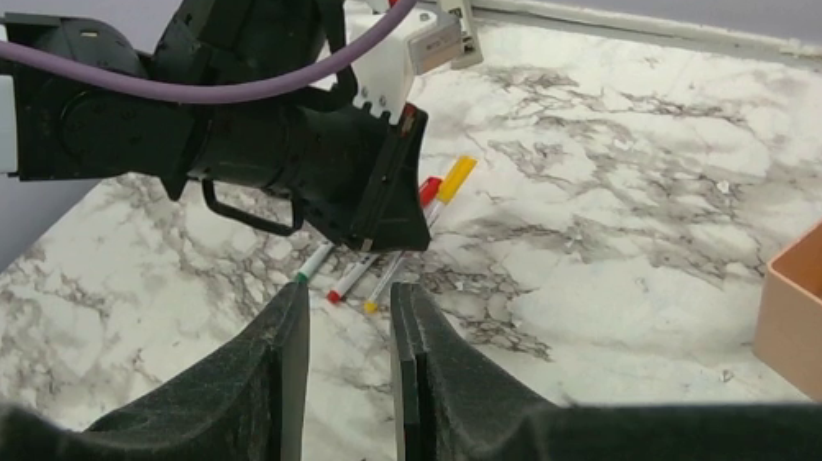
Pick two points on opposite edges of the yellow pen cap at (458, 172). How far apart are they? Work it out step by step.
True span ≈ 4.7 cm
Edge pixels: (439, 201), (469, 157)
Span in pixels = √((469 − 439)² + (201 − 157)²) = 53 px
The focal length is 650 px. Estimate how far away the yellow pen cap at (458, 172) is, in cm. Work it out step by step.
Depth = focal length × true span / span in pixels = 650 × 4.7 / 53 = 57.6 cm
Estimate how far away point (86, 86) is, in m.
0.28
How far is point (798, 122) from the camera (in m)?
0.48
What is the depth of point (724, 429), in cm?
3.4
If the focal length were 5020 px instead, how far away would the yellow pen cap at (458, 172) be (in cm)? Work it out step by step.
Depth = focal length × true span / span in pixels = 5020 × 4.7 / 53 = 445.2 cm
